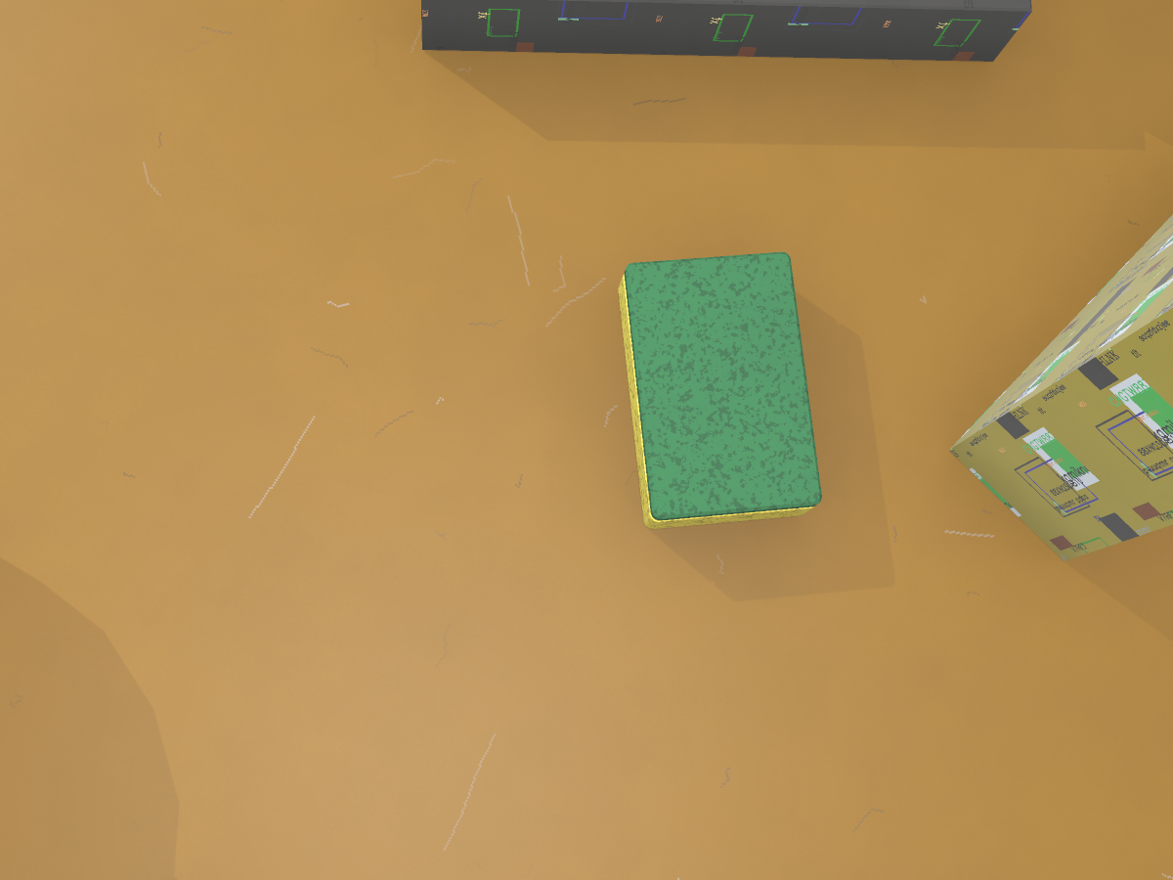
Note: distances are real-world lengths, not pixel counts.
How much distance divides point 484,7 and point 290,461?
0.565ft

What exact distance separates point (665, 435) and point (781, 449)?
0.132 feet

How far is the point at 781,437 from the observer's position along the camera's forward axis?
0.562 meters

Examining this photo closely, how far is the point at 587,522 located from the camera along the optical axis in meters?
0.577

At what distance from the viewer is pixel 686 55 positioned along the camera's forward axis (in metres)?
0.615

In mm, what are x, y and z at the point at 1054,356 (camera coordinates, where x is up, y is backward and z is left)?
(28, -555, -158)

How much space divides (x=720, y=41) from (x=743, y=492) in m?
0.171

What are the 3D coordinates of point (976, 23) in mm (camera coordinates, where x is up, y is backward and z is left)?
(150, -594, -141)

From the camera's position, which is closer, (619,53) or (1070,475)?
(1070,475)

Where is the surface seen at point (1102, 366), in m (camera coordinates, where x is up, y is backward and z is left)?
(0.021, -0.462, -0.145)

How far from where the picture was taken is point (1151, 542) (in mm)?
594

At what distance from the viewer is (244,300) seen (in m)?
0.582

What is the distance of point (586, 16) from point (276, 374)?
167 millimetres

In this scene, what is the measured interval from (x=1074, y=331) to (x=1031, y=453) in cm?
5.2

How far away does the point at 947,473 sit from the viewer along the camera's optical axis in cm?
59.2

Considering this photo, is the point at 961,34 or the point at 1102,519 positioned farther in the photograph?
the point at 961,34

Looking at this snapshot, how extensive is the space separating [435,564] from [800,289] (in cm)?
16.7

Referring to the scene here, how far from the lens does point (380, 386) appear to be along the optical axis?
1.904ft

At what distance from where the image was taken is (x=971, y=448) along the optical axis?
57.7 cm

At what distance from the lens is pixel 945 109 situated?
0.621 m

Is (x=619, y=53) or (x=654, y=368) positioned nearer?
(x=654, y=368)
